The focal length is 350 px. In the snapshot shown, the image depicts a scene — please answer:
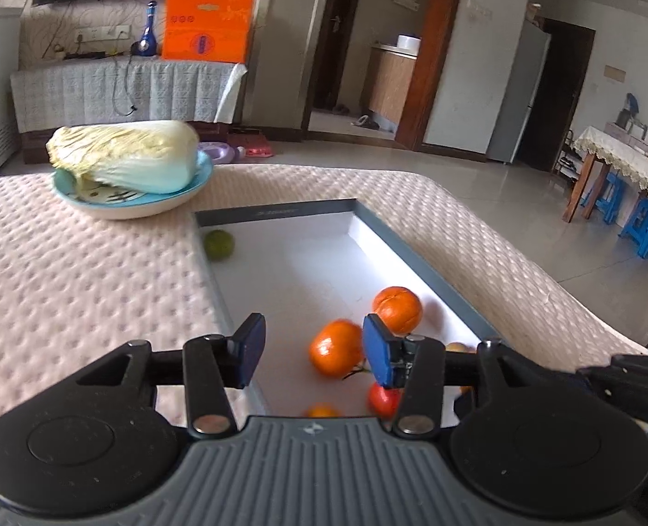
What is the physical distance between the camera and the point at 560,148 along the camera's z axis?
3.292 m

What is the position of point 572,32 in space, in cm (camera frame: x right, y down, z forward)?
(312.9, -277.2, 267.8)

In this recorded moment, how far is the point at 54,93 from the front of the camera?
1.117 meters

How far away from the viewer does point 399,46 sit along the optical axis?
2.771 metres

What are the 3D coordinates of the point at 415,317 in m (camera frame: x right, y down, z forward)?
(0.069, 0.042, 0.255)

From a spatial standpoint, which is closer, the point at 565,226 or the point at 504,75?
the point at 565,226

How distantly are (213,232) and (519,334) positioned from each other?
0.309 metres

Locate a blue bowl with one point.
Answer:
(131, 203)

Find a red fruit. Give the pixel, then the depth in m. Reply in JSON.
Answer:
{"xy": [383, 401], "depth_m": 0.193}

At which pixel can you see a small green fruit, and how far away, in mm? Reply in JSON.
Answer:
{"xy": [219, 244], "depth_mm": 295}

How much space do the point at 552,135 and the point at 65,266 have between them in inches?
177.22

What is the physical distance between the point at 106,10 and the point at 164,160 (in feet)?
6.173

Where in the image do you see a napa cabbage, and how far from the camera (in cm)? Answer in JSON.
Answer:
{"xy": [124, 155], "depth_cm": 31.6}

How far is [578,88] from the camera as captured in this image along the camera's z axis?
9.472ft

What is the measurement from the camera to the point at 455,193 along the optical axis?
209.9 centimetres

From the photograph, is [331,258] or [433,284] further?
[331,258]

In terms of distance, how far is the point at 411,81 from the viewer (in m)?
2.442

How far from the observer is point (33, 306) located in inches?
8.00

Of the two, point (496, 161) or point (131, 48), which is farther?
point (496, 161)

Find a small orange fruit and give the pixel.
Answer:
(321, 411)

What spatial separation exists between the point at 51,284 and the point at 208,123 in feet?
5.059

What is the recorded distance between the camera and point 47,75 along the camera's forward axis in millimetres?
1046
